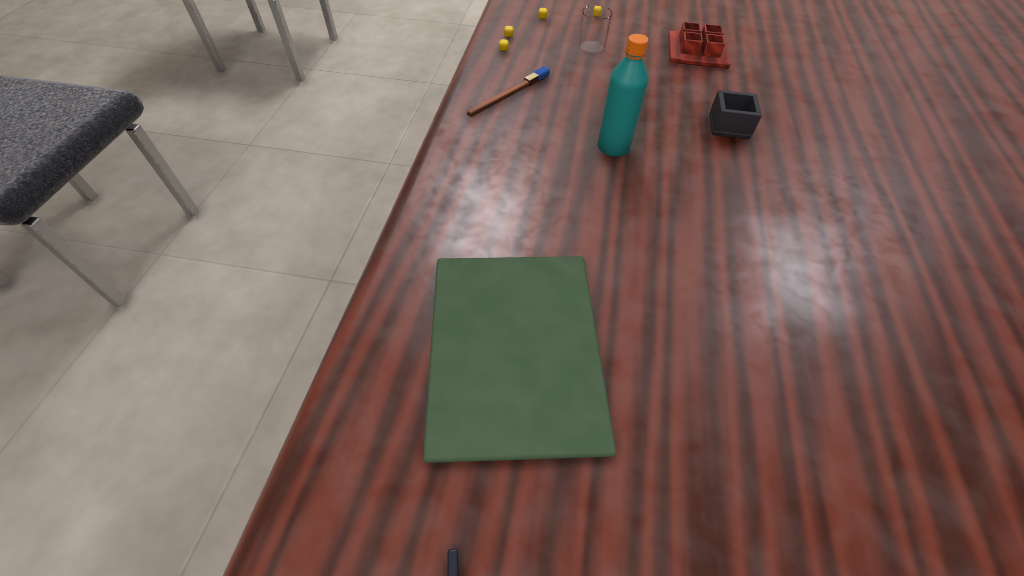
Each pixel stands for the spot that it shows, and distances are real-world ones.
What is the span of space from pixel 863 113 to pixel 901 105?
0.09 metres

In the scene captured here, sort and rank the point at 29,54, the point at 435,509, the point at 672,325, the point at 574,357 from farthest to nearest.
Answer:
1. the point at 29,54
2. the point at 672,325
3. the point at 574,357
4. the point at 435,509

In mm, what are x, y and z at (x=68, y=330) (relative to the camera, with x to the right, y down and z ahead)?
(-1318, 126, 1420)

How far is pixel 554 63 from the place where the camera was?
96.7 centimetres

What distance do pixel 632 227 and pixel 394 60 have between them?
211.8 centimetres

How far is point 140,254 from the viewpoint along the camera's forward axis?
1600 mm

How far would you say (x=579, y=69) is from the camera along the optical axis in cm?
95.5

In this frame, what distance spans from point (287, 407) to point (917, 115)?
5.106 feet

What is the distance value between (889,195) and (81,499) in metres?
1.79

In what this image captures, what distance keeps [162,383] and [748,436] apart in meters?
1.47

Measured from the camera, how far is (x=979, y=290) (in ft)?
2.10

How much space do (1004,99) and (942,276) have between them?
1.868 feet

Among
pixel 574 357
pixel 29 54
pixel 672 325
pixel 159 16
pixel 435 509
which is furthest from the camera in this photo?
pixel 159 16

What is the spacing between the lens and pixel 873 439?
515mm

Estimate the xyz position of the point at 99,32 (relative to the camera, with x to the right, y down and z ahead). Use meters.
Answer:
(-2.141, -1.326, 2.479)

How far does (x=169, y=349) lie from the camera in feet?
4.56

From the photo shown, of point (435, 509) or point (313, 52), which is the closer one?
point (435, 509)

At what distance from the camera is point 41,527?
3.632 feet

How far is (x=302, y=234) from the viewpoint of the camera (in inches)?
65.70

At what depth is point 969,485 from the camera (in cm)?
48.8

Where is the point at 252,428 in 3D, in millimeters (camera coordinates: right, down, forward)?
(-682, 369, 1256)

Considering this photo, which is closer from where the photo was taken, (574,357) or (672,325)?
(574,357)

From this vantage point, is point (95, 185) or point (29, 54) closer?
point (95, 185)
